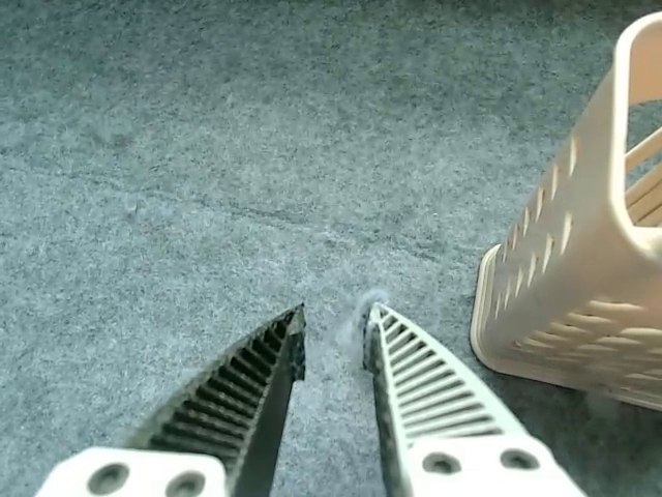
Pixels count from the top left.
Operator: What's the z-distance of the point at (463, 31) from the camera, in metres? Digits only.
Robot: 0.33
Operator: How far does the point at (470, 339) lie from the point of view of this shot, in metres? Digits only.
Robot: 0.25
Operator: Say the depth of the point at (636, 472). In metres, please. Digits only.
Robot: 0.22
